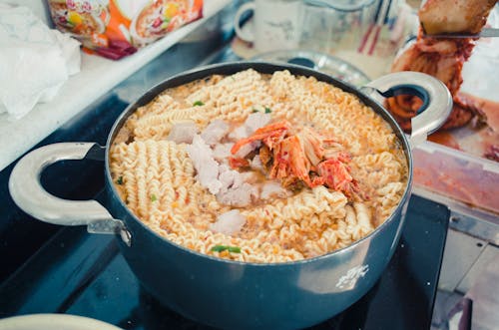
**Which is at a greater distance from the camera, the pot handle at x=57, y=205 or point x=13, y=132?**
point x=13, y=132

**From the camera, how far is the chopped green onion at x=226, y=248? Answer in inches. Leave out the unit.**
20.6

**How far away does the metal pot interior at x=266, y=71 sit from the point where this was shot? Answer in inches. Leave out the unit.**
27.4

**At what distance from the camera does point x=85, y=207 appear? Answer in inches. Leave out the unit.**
20.3

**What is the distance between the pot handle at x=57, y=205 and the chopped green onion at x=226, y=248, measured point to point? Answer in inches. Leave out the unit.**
4.9

